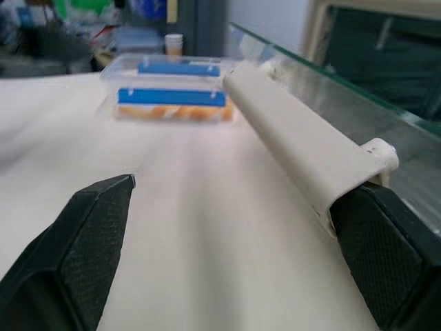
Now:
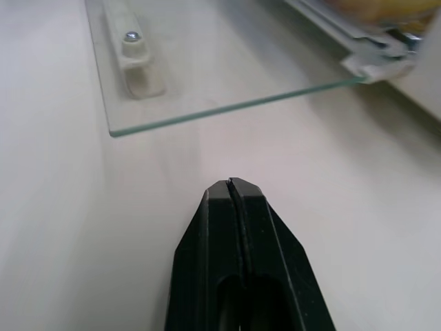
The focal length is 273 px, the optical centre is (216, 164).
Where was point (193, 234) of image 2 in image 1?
on the gripper
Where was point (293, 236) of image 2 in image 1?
on the gripper
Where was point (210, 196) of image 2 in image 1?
on the gripper
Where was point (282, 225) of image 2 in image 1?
on the gripper
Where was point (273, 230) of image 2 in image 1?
on the gripper
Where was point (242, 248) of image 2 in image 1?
on the gripper
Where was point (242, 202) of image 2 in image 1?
on the gripper
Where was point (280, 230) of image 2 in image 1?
on the gripper
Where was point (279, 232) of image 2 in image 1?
on the gripper
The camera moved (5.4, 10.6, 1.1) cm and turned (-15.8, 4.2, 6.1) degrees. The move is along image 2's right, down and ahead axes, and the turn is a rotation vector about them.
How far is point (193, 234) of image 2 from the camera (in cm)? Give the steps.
Same point in image 1: it moves with the camera, so can't triangulate
Depth: about 6.8 cm
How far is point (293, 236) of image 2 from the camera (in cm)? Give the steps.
Same point in image 1: it moves with the camera, so can't triangulate
Depth: about 6.6 cm
